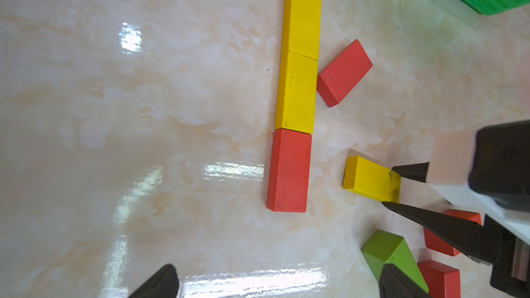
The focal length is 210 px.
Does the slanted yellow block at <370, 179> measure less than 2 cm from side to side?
nope
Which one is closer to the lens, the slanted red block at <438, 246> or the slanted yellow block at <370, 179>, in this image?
slanted yellow block
